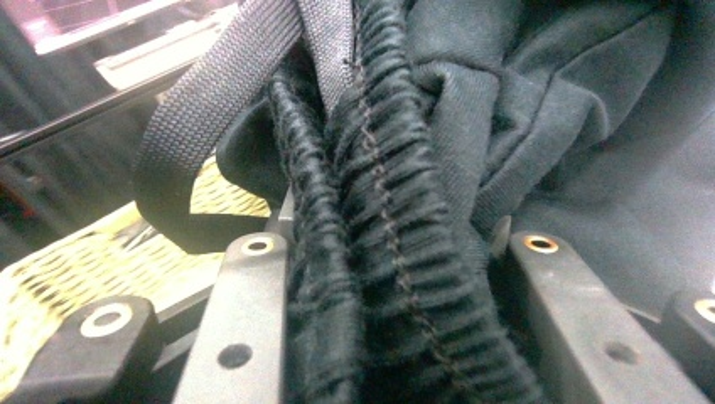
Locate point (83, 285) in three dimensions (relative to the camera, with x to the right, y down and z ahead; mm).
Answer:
(-284, 86, 376)

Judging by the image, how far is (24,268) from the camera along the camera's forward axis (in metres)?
0.351

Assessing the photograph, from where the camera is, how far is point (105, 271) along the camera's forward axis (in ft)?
1.272

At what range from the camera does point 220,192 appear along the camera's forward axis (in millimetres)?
428

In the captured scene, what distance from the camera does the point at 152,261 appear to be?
1.360 ft

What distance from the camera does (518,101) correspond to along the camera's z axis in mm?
89

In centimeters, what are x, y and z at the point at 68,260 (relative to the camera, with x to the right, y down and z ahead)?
(-29.6, 5.9, 37.1)

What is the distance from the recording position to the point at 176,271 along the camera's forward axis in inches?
16.70

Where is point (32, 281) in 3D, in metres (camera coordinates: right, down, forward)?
(-0.316, 0.078, 0.353)

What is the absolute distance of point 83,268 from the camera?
0.377m

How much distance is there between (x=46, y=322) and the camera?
13.68 inches

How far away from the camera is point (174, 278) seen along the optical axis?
1.383ft
